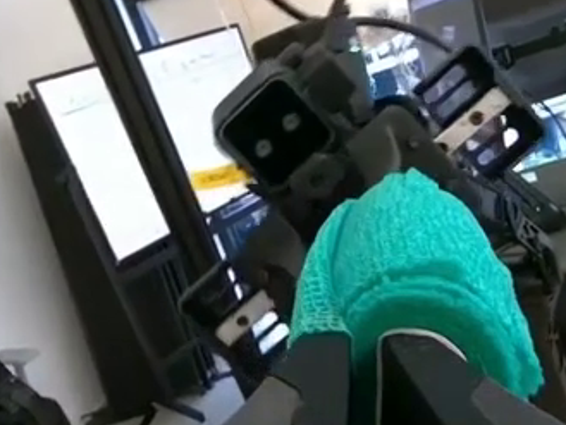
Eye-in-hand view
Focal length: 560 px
What's the range from the camera to the bandage near (413,267)? Roughly 0.09 m.
Would you say the spot at (12,269) lies more than 1 m from where the camera is? Write 1 for yes and 0 for no. 1
quick q: the spot at (396,265) under 0.14 m from the cam? Write 1 for yes and 0 for no. 1
Tell me how far into the scene the spot at (238,145) sits, measured from the camera. Roughly 0.25 m.
